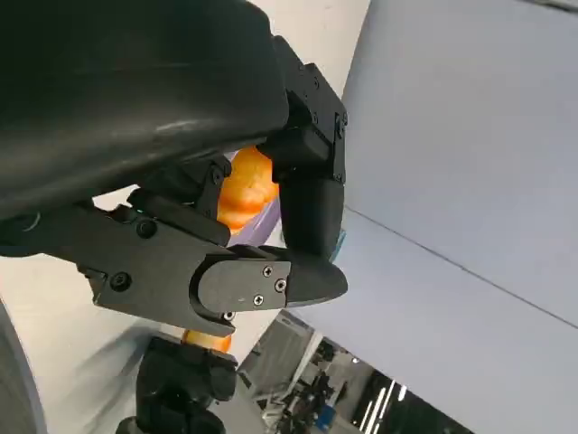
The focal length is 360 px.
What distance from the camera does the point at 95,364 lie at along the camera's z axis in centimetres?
30.8

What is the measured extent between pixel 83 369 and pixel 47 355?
0.055 m

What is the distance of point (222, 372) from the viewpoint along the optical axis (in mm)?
334

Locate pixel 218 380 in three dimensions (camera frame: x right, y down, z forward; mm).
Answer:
(-70, 150, 326)

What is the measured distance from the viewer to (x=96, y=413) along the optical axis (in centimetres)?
34.9

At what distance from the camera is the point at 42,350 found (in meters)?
0.243

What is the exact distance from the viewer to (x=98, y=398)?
13.41 inches

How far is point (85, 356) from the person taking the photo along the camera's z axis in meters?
0.291

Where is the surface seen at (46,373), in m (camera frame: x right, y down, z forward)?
(-0.181, 0.114, 0.257)

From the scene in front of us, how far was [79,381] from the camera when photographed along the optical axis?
29.8cm

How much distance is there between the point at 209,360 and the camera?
13.25 inches

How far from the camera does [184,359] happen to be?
331 millimetres

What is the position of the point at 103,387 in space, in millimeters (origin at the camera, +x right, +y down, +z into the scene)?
(-183, 163, 338)
